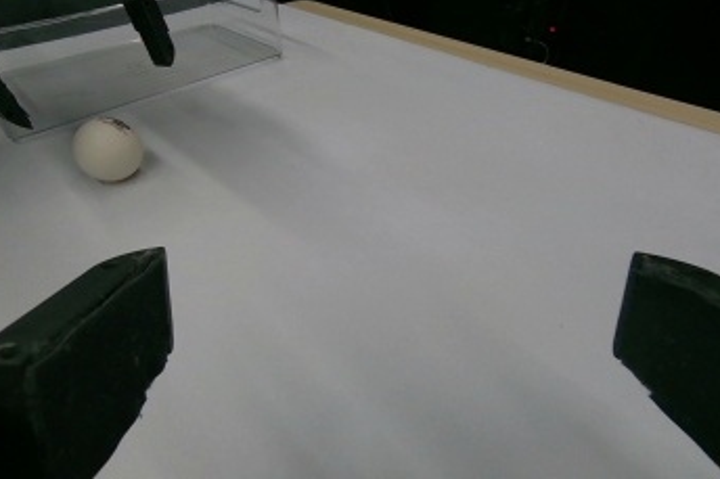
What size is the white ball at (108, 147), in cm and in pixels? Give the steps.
Physical size ≈ 3.9 cm
Edge pixels: (108, 118), (108, 180)
Size in pixels = 180 − 118 = 62 px
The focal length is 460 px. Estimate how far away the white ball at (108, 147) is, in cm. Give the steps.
Distance from the camera = focal length × physical size / size in pixels = 460 × 3.9 / 62 = 28.9 cm
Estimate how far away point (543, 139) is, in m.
0.32
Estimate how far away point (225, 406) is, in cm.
17.7
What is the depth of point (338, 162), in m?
0.31
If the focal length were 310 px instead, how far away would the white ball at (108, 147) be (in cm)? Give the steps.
Distance from the camera = focal length × physical size / size in pixels = 310 × 3.9 / 62 = 19.5 cm
